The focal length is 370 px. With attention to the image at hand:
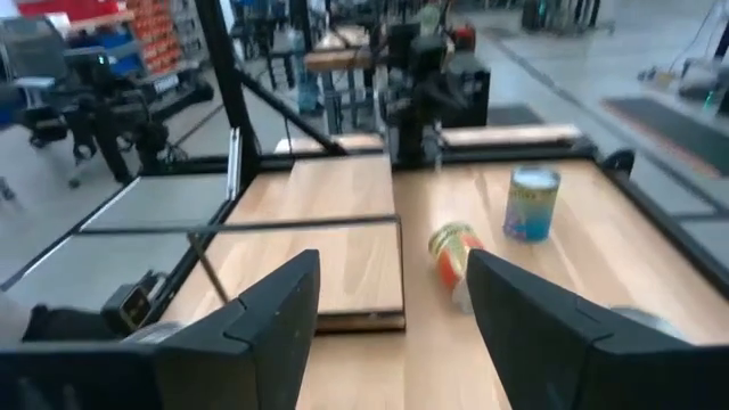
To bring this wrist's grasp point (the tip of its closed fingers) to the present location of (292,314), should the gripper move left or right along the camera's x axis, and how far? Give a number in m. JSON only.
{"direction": "left", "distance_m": 0.025}

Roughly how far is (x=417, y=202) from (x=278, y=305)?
61.9cm

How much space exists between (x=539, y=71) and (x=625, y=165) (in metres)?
3.93

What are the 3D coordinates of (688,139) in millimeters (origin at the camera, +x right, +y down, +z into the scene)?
(2299, -449, 2587)

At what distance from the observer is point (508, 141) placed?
2.690 ft

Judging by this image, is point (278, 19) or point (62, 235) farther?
point (62, 235)

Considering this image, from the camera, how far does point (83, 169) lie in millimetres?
3134

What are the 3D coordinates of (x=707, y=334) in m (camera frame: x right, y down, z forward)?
(0.375, 0.144, 0.399)

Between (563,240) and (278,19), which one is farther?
(278,19)

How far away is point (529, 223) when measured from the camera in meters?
0.54

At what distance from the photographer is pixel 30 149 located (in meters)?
3.48

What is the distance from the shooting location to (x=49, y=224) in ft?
7.87

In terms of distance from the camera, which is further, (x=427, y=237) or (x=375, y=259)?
(x=427, y=237)

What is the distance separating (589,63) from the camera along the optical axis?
4.12 m

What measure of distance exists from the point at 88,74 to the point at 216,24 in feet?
0.86

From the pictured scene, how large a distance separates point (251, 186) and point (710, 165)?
2.84 m

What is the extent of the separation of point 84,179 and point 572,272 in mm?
3586

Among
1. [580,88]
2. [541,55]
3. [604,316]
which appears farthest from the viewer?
[541,55]

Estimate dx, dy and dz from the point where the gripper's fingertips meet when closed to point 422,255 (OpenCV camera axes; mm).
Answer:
(75, 61, 443)

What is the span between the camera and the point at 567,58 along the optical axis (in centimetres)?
430.3

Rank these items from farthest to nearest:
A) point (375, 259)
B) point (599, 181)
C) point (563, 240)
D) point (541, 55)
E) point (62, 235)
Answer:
point (541, 55) > point (62, 235) > point (599, 181) > point (563, 240) > point (375, 259)

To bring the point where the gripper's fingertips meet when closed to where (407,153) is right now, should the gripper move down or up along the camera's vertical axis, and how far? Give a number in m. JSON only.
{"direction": "up", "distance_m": 0.124}

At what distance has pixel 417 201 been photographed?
0.68 metres

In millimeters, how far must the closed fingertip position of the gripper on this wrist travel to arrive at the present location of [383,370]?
335

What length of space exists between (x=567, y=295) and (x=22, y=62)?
3.88 m

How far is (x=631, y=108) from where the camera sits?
10.228ft

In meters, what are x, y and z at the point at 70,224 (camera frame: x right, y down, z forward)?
(-1.926, 0.145, 2.376)
